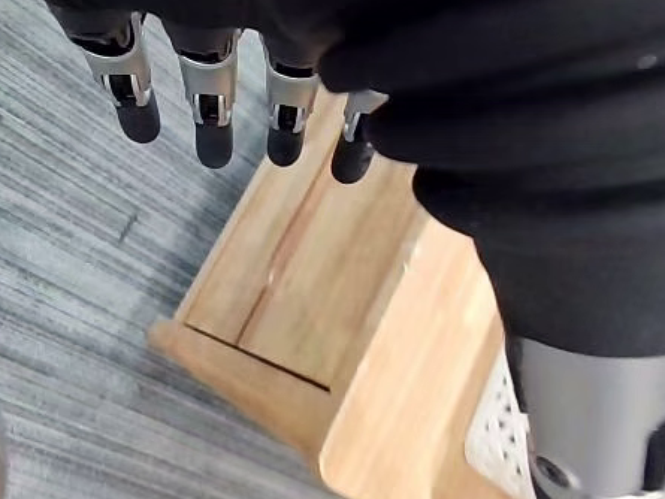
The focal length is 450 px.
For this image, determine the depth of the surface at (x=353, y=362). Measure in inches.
Roughly 9.7 inches from the viewpoint.

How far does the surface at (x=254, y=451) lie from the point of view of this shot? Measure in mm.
I'd estimate 713 millimetres.

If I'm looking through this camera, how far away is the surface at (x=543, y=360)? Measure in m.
Roughly 0.077 metres from the viewpoint.

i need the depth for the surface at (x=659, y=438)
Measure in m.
About 0.077 metres.

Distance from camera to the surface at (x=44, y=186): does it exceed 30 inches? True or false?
False

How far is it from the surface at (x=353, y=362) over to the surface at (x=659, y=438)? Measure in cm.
Roughly 17.6 centimetres in a straight line.

